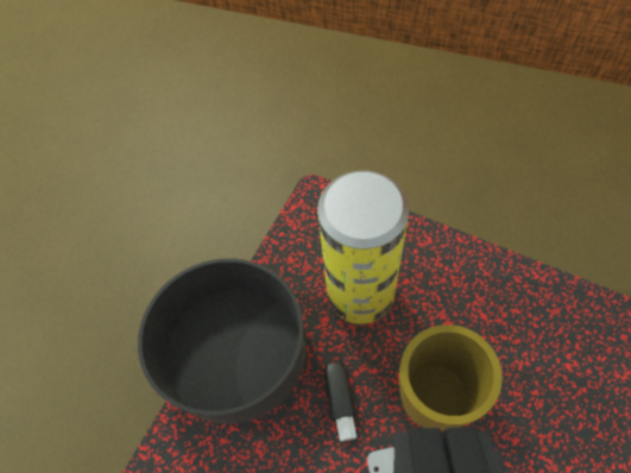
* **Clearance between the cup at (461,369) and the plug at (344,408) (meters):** 0.034
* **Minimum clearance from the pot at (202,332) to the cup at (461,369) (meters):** 0.068
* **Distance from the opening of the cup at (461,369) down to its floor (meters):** 0.063
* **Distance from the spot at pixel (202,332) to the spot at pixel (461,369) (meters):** 0.197
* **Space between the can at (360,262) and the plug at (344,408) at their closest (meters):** 0.033
